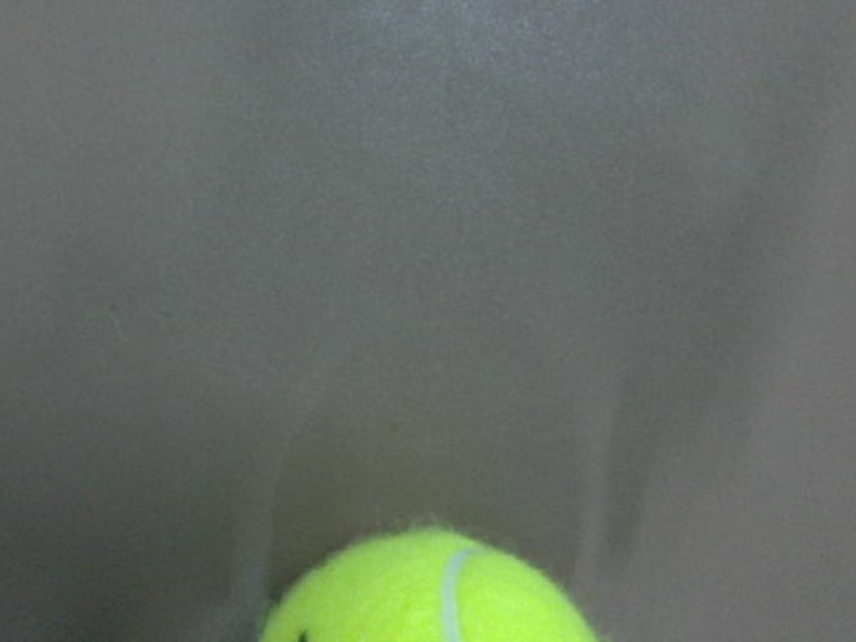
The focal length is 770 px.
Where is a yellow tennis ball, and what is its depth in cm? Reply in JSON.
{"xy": [422, 606], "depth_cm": 13.1}
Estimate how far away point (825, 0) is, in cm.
17.6
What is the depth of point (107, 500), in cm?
16.9
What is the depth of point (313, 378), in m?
0.171
